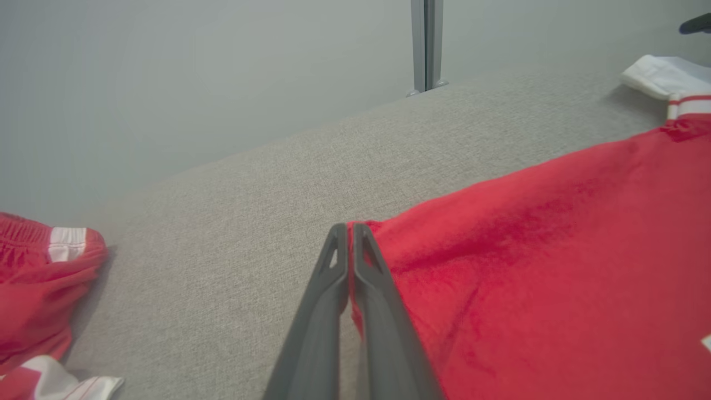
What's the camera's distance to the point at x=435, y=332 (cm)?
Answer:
around 12.1 cm
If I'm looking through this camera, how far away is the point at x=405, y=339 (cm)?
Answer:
around 6.0 cm
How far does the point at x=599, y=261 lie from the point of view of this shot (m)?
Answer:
around 0.128 m
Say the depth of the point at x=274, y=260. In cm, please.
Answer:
around 17.2 cm
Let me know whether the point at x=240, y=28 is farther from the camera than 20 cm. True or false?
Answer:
true
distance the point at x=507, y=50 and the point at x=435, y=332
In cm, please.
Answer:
around 72.7 cm
